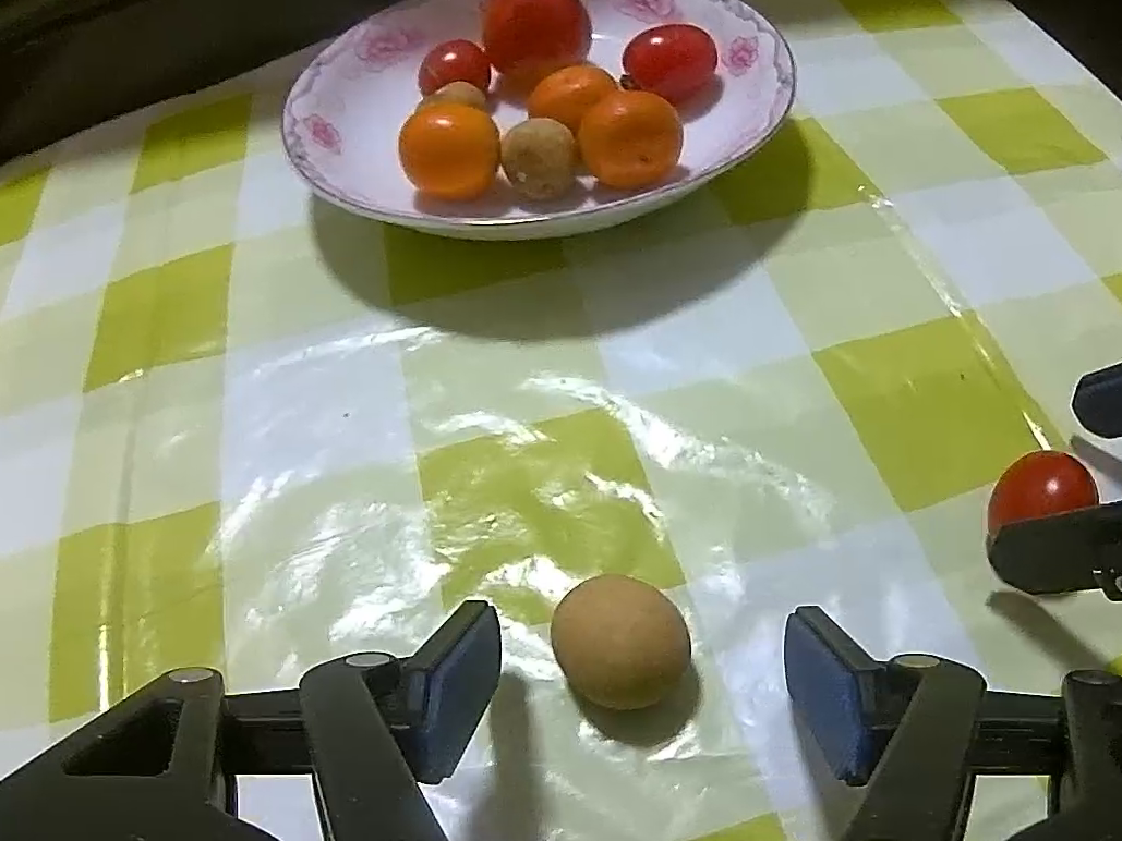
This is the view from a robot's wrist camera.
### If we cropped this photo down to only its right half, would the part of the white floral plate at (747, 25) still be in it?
yes

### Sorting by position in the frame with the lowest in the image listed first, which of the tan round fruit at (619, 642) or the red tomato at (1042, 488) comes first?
the tan round fruit

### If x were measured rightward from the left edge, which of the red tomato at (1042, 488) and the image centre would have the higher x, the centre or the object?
the object

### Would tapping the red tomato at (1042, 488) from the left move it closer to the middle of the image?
no

